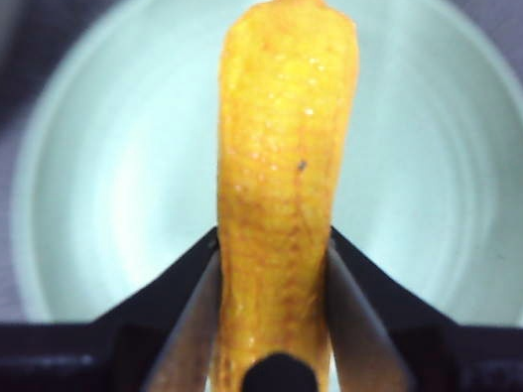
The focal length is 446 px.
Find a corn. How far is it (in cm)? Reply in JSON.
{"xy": [283, 164], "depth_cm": 10.0}
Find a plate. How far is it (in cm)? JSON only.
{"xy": [443, 183], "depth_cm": 19.8}
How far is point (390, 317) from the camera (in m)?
0.083
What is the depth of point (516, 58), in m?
0.212
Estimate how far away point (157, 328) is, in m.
0.077
